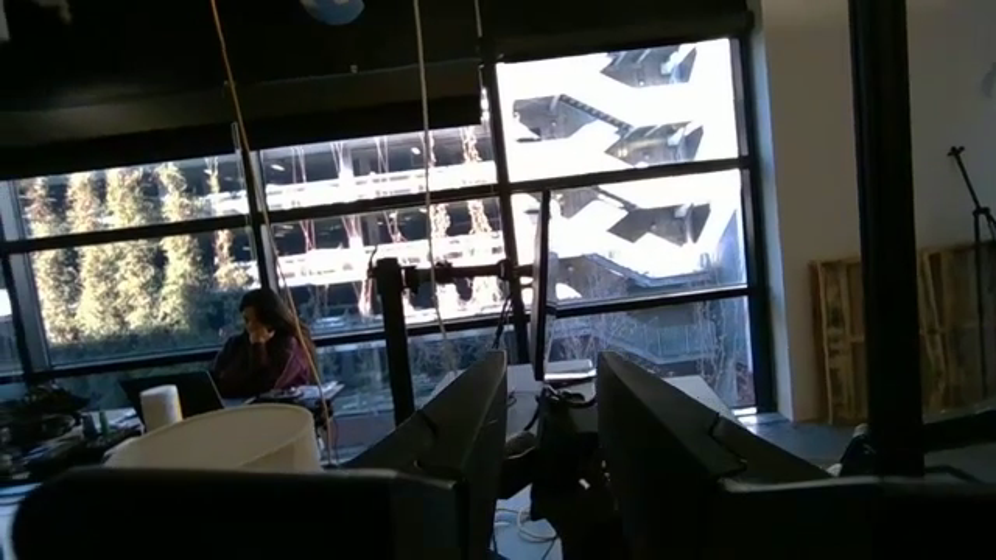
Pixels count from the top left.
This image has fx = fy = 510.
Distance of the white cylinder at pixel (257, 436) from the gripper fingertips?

~43.2 centimeters

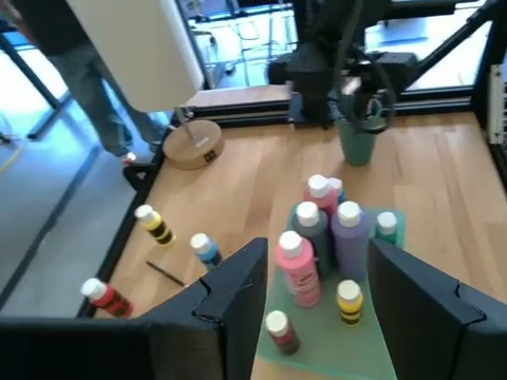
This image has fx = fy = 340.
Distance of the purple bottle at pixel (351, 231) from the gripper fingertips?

~34.5 centimeters

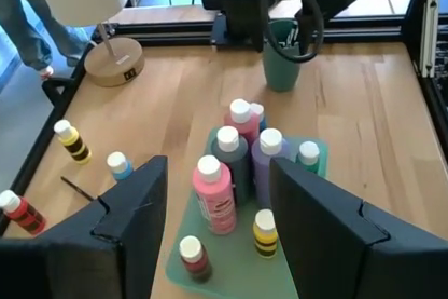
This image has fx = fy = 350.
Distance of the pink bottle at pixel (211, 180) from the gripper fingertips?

~32.6 centimeters

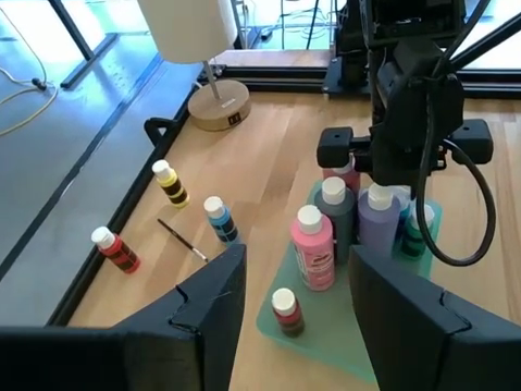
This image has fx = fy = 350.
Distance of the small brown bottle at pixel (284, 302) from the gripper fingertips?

~31.5 centimeters

